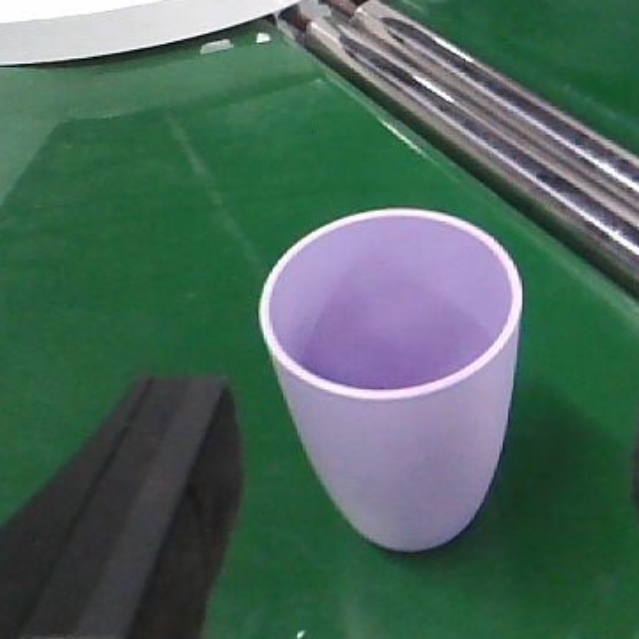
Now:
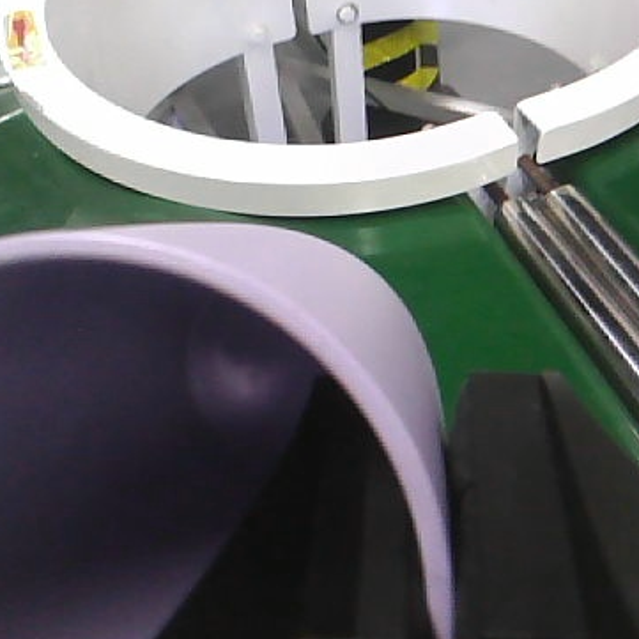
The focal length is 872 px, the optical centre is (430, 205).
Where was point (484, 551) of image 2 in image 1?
on the gripper
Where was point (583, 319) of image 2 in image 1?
[396, 95]
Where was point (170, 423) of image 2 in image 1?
out of view
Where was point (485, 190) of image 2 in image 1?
[290, 17]
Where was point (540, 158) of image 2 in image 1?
out of view
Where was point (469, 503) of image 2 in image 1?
on the gripper
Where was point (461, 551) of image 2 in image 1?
on the gripper
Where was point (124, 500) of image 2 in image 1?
out of view
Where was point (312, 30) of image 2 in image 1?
out of view
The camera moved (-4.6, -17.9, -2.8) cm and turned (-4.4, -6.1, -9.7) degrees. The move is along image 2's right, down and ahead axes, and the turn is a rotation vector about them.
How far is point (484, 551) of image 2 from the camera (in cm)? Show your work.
Same point in image 1: it moves with the camera, so can't triangulate
Depth ≈ 8.2 cm
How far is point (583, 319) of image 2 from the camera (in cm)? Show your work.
Same point in image 1: (396, 95)
Lens distortion: small
Without the rotation = (396, 95) rotated by (4.4, 6.1, 9.7) degrees = (514, 30)
Shift in y = 30 - 319 = -289 px
Pixels from centre = 30 - 205 = -175 px
Depth = (focal length · move down - pixels from centre · move ahead) / shift = (872 · (-17.9) - (-175) · (-2.8)) / (-289) = (-15608.8 - 490) / (-289) = -16098.8 / (-289) = 55.7 cm
